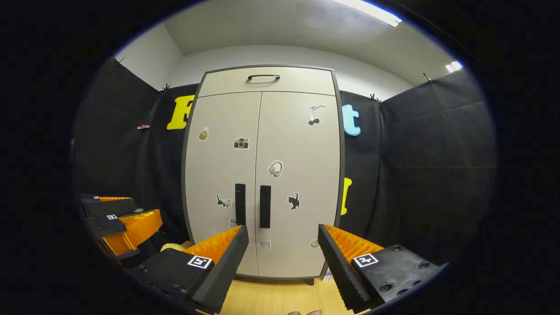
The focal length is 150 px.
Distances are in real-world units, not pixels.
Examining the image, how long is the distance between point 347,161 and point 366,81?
1037 millimetres

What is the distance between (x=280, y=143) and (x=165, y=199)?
2.726ft

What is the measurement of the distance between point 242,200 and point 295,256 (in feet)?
1.037

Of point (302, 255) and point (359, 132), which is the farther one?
point (359, 132)

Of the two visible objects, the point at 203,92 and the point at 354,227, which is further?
the point at 354,227

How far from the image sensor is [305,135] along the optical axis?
45.4cm

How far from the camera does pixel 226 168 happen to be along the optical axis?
1.508 feet

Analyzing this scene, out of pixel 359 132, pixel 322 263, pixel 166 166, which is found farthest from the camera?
pixel 359 132

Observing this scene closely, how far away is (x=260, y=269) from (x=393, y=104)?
133.3cm

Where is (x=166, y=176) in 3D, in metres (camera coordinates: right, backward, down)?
(-0.712, -0.682, 0.128)

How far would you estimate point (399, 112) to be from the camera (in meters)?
0.666

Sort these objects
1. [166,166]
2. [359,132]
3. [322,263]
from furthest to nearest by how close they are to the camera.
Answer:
1. [359,132]
2. [166,166]
3. [322,263]

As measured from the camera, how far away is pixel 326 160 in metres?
0.443

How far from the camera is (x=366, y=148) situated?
0.971 m

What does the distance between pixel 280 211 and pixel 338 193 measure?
200 mm

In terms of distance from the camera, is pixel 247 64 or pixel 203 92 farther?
pixel 247 64

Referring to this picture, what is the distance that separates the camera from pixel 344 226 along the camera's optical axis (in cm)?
95.6

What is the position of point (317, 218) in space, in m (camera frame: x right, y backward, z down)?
(0.123, -0.426, 0.229)

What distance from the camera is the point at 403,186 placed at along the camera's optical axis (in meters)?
0.606

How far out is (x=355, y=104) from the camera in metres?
1.010

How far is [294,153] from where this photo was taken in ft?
1.477

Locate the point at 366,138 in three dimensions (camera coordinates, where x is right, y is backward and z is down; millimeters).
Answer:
(674, -977, -174)

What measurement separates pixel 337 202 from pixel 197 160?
1.708ft
